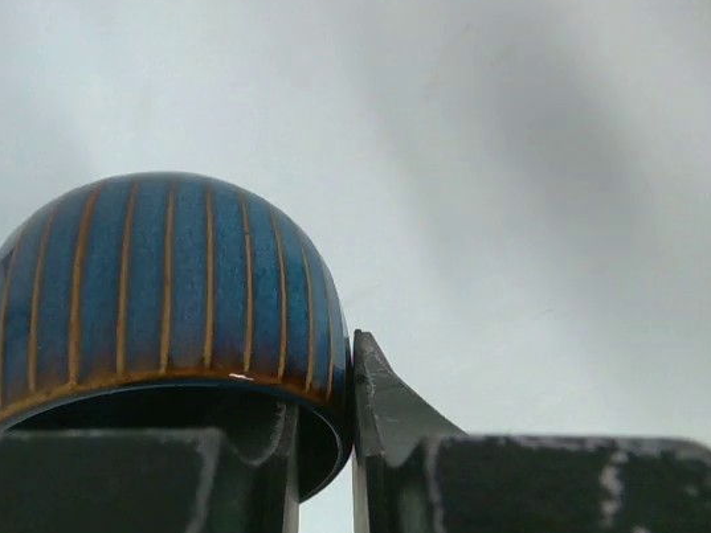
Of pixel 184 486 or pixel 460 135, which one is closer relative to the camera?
pixel 184 486

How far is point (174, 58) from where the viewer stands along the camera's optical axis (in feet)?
1.164

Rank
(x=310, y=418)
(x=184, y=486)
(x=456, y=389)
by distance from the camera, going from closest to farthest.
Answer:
(x=184, y=486)
(x=310, y=418)
(x=456, y=389)

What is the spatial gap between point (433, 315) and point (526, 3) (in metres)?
0.238

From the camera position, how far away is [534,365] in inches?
14.77

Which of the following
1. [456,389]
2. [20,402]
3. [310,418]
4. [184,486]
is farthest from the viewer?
[456,389]

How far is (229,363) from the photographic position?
88 millimetres

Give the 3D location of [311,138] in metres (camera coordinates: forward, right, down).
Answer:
(0.364, -0.031, -0.090)

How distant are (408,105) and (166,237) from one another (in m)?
0.309

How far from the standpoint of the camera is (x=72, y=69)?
34.7cm

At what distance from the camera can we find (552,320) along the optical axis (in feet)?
1.239

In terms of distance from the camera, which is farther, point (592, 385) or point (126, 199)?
point (592, 385)

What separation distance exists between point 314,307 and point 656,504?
80 mm

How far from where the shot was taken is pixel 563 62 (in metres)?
0.387

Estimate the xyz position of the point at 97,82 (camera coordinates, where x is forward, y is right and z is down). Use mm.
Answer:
(348, -176, -126)

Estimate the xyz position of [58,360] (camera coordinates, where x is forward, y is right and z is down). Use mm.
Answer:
(83, -49, 16)

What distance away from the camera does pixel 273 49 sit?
36.3 cm

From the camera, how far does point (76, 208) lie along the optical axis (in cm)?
9.8

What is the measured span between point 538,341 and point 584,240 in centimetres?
8.2

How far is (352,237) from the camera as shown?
364 mm

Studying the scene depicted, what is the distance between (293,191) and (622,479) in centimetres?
34.0

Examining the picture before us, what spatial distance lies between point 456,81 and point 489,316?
0.560 ft

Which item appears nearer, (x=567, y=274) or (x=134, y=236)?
(x=134, y=236)
